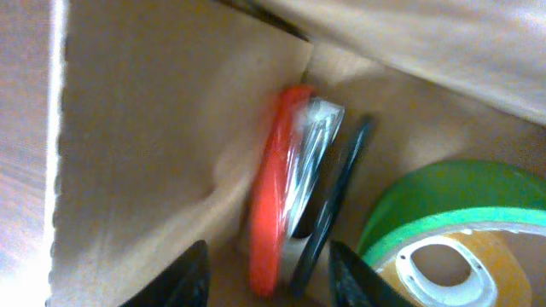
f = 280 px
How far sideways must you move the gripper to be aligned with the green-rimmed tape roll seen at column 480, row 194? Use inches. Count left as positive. -2.4
